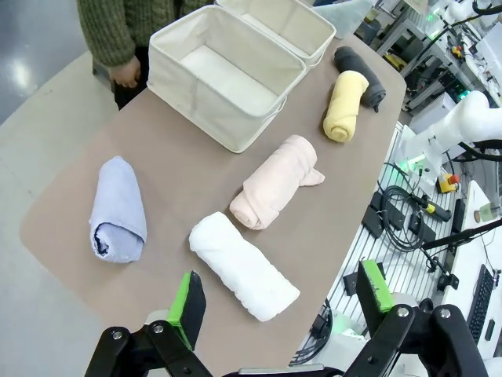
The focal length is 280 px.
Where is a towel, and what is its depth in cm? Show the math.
Pixel: (260, 287)
Edges: (199, 223), (282, 310)
Size in pixels = √((282 − 199)² + (310 − 223)²) = 120 px
Real size ≈ 20.7 cm
Distance from the camera = focal length × real size ÷ size in pixels = 280 × 20.7 ÷ 120 = 48.3 cm
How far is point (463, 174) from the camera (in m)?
2.315
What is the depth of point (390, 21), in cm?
309.5
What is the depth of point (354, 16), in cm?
79.7
